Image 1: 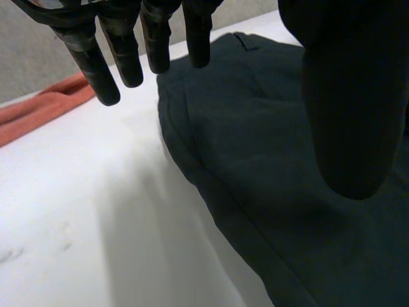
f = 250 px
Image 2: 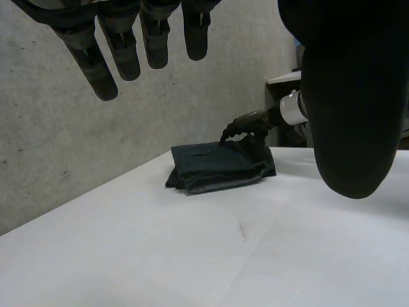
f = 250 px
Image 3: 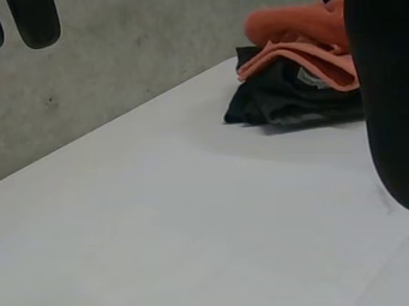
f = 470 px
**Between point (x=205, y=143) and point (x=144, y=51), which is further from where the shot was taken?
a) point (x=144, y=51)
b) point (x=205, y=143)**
a)

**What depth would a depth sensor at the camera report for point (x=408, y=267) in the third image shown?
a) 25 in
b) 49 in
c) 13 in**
c)

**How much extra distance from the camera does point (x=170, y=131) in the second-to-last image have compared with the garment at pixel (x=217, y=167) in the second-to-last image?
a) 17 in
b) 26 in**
a)

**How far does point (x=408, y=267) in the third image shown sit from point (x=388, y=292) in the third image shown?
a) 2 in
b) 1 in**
b)

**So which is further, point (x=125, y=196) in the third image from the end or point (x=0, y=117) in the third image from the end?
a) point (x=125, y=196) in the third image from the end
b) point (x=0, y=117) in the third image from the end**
b)

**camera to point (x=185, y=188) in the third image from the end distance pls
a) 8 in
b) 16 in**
a)

